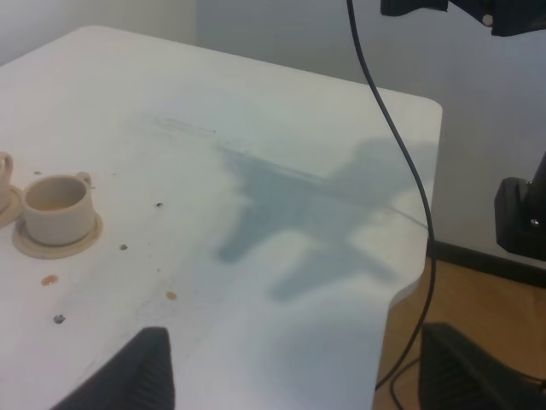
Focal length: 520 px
Q1. Measured from the camera, is the spot at pixel (36, 368) farther than the spot at pixel (304, 77)?
Options: No | Yes
A1. No

Q2. At what distance from the camera does the spot at pixel (373, 27) appear?
Options: 48.1 cm | 104.1 cm | 70.8 cm | 32.7 cm
A2. 104.1 cm

Q3. camera to the spot at pixel (251, 200) distance pls
Options: 13.9 cm | 50.4 cm | 26.4 cm
A3. 50.4 cm

Q4. From the camera, how far is the spot at pixel (438, 304)?
Options: 67.2 cm | 134.7 cm
A4. 134.7 cm

Q5. The spot at pixel (354, 228) and the spot at pixel (525, 120): which is further from the camera?
Options: the spot at pixel (354, 228) | the spot at pixel (525, 120)
A5. the spot at pixel (525, 120)

